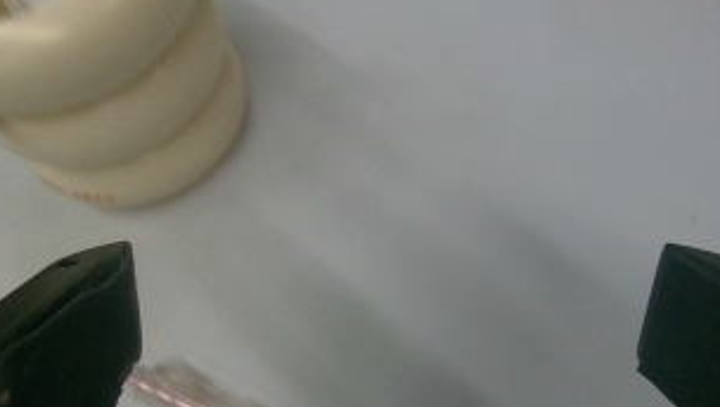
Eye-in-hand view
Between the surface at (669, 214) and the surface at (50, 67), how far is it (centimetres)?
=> distance from the surface at (50, 67) to the surface at (669, 214) is roughly 22.7 cm
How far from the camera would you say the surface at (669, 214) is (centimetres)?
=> The distance from the camera to the surface at (669, 214) is 21.0 cm.
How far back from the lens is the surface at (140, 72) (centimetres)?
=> Looking through the camera, the surface at (140, 72) is about 16.7 cm away.
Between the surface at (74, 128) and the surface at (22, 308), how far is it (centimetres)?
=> The estimated distance from the surface at (74, 128) to the surface at (22, 308) is 12.7 cm.
